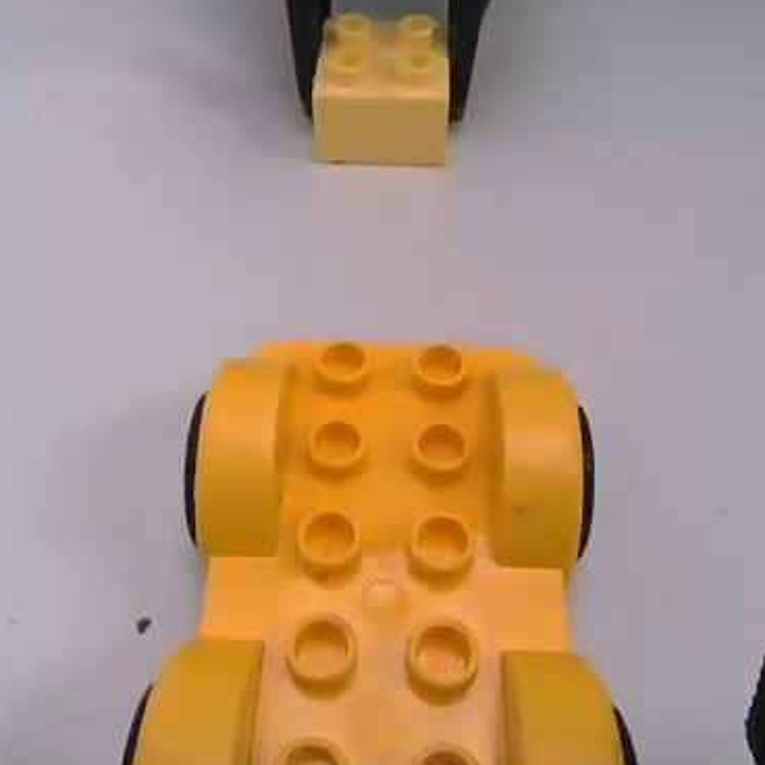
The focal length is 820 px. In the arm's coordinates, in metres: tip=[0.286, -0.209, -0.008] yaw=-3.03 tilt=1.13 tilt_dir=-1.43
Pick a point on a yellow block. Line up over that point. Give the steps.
Yellow block: pixel (383, 80)
Where the gripper would land: (372, 722)
Gap right in the image ≈ 0.004 m
Gap up in the image ≈ 0.147 m
Image right, in the arm's axes = (cos(yaw), sin(yaw)) = (cos(-3.03), sin(-3.03)) = (-0.994, -0.111)
Image up, in the arm's axes = (-sin(yaw), cos(yaw)) = (0.111, -0.994)
Move = gap right × image right + gap up × image up = 0.004 × (-0.994, -0.111) + 0.147 × (0.111, -0.994) = (0.012, -0.147) m
Target = tip + move = (0.286, -0.209) + (0.012, -0.147) = (0.298, -0.356) m
Length of the move = √(0.012² + (-0.147)²) = 0.147 m
Lined up before the move (within 0.02 m)? 0.147 ≥ 0.02, so no
